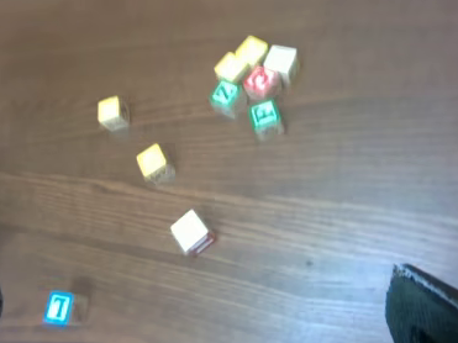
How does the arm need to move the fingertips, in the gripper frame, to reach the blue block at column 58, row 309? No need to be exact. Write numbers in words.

left fourteen centimetres, down twenty-seven centimetres and forward twenty-three centimetres

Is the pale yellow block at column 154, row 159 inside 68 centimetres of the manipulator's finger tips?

yep

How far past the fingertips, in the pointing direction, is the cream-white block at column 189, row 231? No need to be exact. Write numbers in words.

twenty-six centimetres

